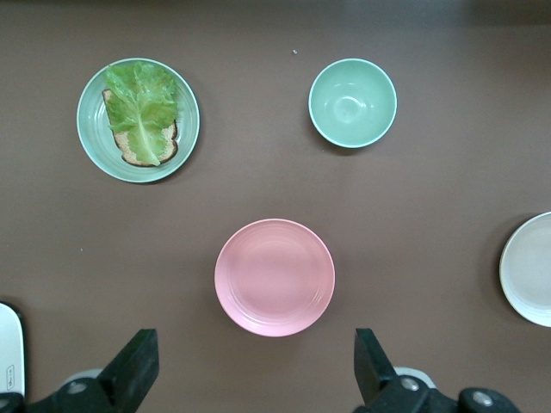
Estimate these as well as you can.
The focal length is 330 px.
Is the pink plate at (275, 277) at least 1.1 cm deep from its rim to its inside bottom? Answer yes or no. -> Yes
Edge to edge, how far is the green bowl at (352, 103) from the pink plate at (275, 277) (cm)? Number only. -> 14.2
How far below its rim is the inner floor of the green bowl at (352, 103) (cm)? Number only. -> 3.3
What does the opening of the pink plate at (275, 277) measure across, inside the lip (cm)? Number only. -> 17.8
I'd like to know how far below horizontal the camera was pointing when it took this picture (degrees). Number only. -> 87
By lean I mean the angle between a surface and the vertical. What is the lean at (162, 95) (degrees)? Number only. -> 72
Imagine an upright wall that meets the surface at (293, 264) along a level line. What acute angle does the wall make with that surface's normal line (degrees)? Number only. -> 3
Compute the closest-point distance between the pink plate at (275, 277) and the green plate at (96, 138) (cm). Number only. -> 14.5
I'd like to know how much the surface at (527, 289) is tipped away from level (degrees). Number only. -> 4
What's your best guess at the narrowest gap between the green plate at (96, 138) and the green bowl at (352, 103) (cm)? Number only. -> 17.9
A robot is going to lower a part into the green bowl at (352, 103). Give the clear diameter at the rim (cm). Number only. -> 12.8
